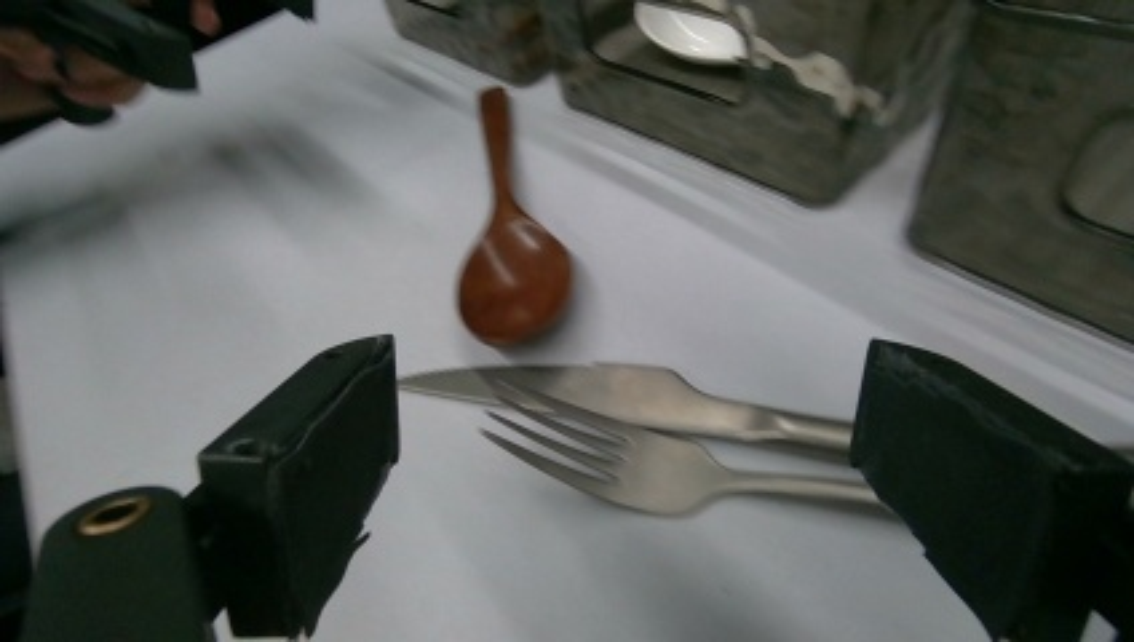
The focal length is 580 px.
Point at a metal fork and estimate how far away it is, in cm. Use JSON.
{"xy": [659, 474], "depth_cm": 15.7}
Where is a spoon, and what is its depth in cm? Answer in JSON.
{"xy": [514, 290], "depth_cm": 19.8}
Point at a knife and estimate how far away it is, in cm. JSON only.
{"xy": [643, 394], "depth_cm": 17.3}
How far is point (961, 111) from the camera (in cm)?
14.8
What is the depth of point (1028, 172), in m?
0.143
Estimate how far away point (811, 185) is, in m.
0.201
